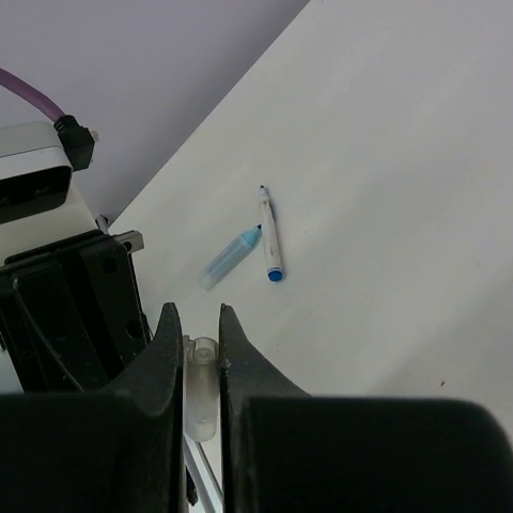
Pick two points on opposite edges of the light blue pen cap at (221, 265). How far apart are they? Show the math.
True size ≈ 10.1 cm
Edge pixels: (201, 286), (260, 227)
Size in the image = √((260 - 201)² + (286 - 227)²) = 83 px
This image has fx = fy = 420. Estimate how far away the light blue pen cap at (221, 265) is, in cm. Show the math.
Depth = focal length × true size / size in the image = 420 × 10.1 / 83 = 51.1 cm
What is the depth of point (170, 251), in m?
0.59
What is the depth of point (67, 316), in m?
0.19
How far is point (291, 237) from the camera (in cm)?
46.3
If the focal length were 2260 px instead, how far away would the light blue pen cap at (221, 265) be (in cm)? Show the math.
Depth = focal length × true size / size in the image = 2260 × 10.1 / 83 = 275.0 cm
